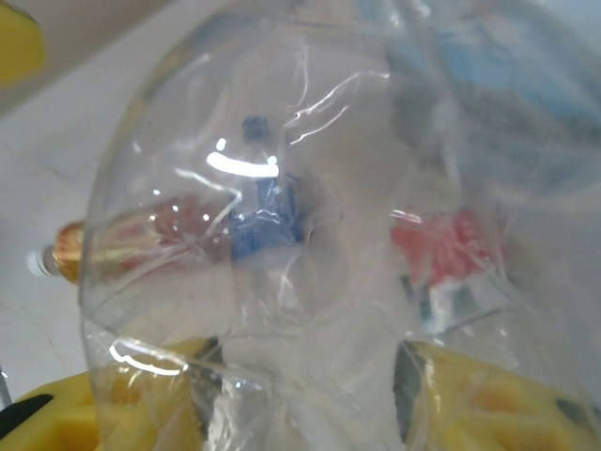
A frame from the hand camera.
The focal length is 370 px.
Please determine whether pixel (392, 424) is closer to the camera than pixel (63, 33). (Y/N)
Y
Please determine whether pixel (82, 159) is closer to the camera than pixel (69, 237). (Y/N)
N
Please determine whether pixel (500, 320) is closer to the camera than pixel (53, 361). (Y/N)
Y
